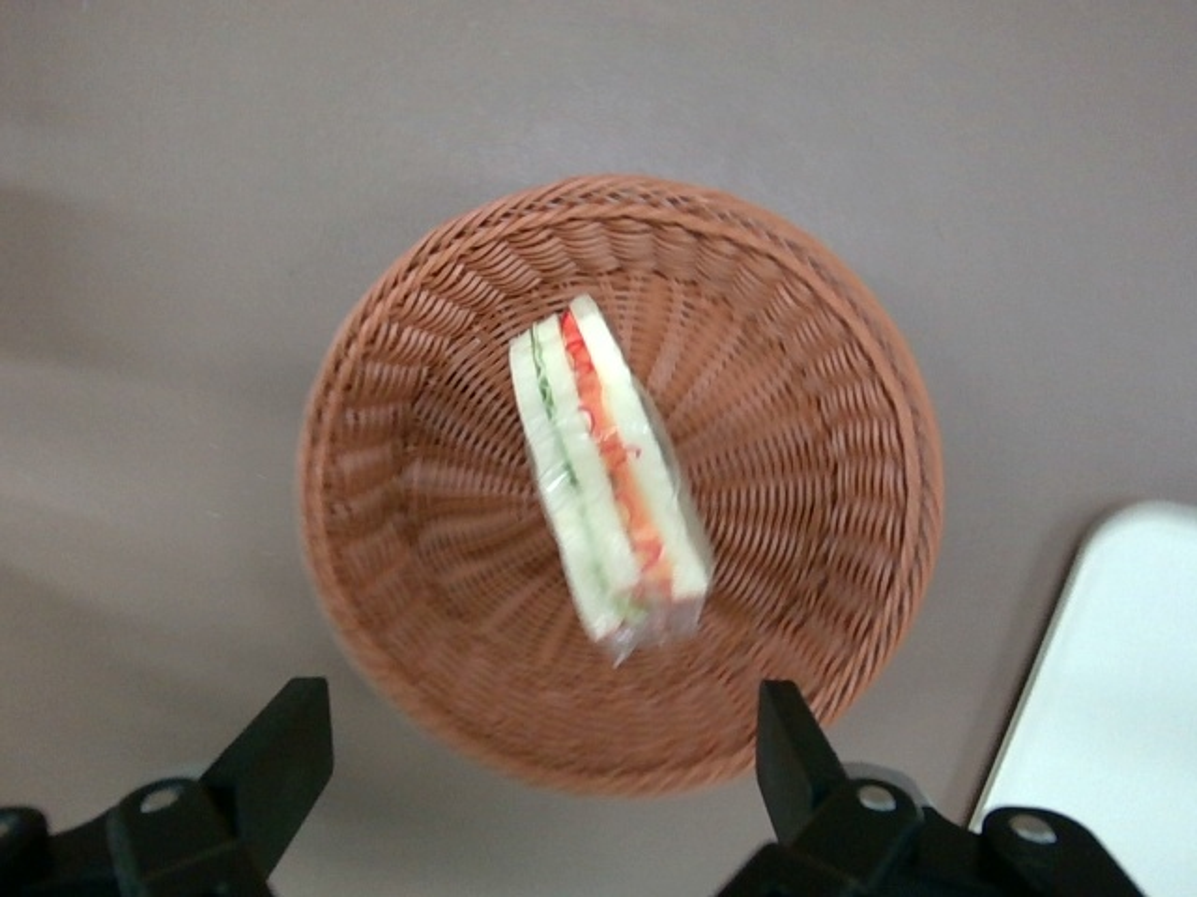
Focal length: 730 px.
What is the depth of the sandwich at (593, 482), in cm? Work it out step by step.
Actual span ≈ 5.4 cm
Edges: (543, 499), (672, 456)
Apparent span = √((672 − 543)² + (499 − 456)²) = 136 px
Depth = focal length × actual span ÷ apparent span = 730 × 5.4 ÷ 136 = 29.0 cm
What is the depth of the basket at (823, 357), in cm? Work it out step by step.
Actual span ≈ 28.7 cm
Edges: (349, 316), (892, 651)
Apparent span = √((892 − 349)² + (651 − 316)²) = 638 px
Depth = focal length × actual span ÷ apparent span = 730 × 28.7 ÷ 638 = 32.8 cm
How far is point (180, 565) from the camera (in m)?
0.400
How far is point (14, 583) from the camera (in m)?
0.406
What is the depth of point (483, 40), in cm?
33.7
